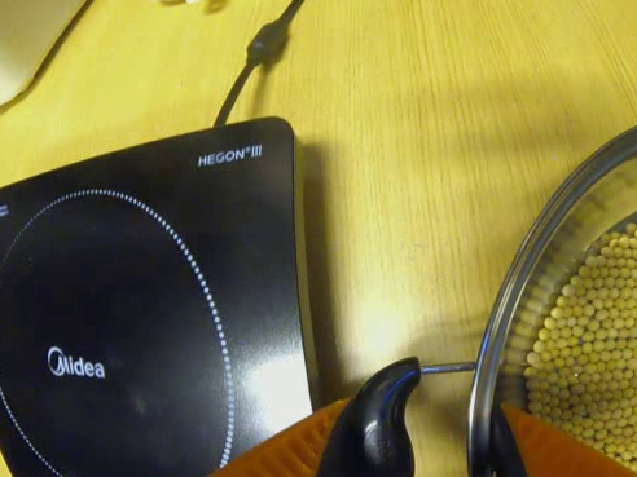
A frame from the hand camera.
* **camera range to pixel 587,321:** 6.8in
* **pixel 491,184 camera distance:** 8.5in
* **further back: pixel 531,164 or pixel 187,102:** Pixel 187,102
* **distance from pixel 558,168 to pixel 187,102:** 10.1in
* **depth reading for pixel 562,416:** 6.3in
* **viewer distance to pixel 558,168:** 8.1in
* **pixel 424,438 camera depth:** 7.4in
